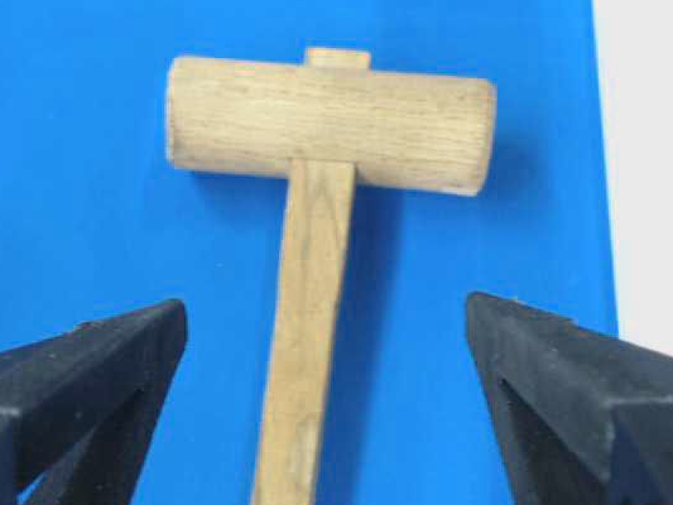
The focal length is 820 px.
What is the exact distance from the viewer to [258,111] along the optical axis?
28.8 cm

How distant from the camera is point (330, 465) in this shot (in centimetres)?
26.6

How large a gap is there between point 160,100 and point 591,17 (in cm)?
18.1

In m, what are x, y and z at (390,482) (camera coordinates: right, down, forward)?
(0.018, 0.074, 0.263)

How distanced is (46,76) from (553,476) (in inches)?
11.27

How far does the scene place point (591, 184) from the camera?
30.8cm

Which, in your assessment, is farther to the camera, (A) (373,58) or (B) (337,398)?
(A) (373,58)

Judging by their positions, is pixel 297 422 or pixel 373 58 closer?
pixel 297 422

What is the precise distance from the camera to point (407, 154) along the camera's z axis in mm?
282

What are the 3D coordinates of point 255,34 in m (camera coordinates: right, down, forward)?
(-0.034, -0.091, 0.347)

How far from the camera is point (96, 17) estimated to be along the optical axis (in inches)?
13.94

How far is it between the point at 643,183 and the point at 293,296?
0.451 ft

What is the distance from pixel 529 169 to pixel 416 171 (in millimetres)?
52

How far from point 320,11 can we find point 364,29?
0.84 inches

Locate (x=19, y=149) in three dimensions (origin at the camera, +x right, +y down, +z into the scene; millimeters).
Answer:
(-126, -41, 326)

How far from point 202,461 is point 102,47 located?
182 mm

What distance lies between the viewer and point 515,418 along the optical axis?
133 mm

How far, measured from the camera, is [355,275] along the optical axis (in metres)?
0.296

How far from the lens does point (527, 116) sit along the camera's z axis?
1.057 ft

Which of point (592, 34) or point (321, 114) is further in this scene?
point (592, 34)

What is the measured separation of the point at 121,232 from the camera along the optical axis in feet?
1.008
